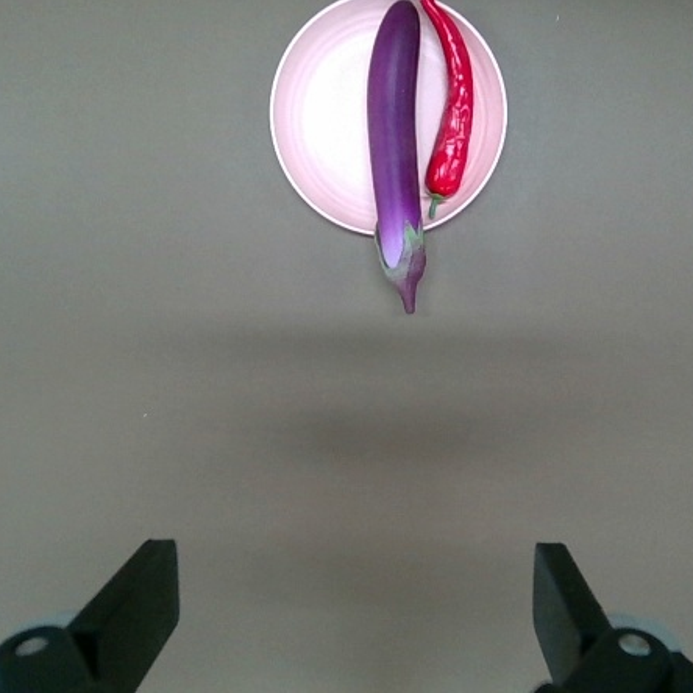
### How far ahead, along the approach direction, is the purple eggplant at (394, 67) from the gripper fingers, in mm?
Close to 335 mm.

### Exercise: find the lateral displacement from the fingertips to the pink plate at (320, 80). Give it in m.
Maybe 0.055 m to the left.

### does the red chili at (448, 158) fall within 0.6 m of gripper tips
Yes

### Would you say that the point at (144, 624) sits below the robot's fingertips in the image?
Yes.

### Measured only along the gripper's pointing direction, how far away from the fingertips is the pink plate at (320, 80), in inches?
About 14.6 in along the axis.

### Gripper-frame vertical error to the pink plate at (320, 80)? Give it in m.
It's 0.239 m up in the gripper's frame.

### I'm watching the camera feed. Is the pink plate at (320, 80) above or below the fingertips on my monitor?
The pink plate at (320, 80) appears above the fingertips in the frame.

